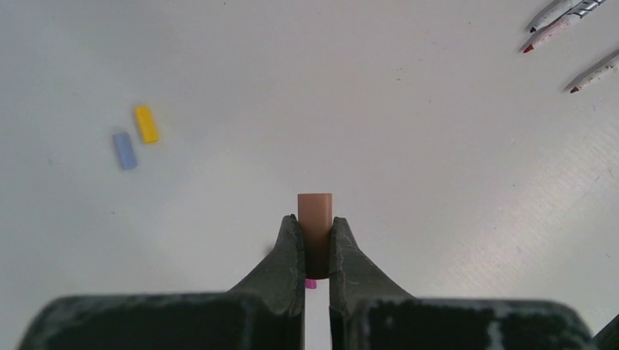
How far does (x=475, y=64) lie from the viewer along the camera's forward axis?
285 mm

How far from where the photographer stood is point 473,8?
281 millimetres

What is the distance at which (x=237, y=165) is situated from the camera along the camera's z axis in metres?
0.316

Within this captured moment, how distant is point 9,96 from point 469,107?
39.5 centimetres

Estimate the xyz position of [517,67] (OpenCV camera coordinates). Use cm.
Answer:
(16.2, -8.4, 28.1)

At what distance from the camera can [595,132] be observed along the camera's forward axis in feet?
0.910

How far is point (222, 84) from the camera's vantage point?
31.1 centimetres

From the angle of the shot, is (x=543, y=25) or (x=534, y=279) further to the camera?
(x=534, y=279)

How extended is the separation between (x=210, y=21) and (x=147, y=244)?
20.0 cm

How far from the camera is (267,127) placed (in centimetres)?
31.0

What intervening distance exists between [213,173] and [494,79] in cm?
24.1

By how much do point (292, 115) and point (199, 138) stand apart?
0.269 ft

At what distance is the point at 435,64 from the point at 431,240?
0.464ft

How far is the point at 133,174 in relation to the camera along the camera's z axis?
12.91 inches

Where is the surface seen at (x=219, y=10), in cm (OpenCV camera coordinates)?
(-7.4, -13.4, 30.6)

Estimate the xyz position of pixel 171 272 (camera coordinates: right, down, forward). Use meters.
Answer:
(-0.122, 0.086, 0.331)

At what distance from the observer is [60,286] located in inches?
13.61

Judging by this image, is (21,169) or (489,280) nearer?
(489,280)

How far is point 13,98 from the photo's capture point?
0.335 meters

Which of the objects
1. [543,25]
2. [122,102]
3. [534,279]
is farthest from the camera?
[122,102]

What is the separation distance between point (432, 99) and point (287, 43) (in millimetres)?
125

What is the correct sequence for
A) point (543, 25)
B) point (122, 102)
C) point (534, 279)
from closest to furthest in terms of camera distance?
point (543, 25), point (534, 279), point (122, 102)
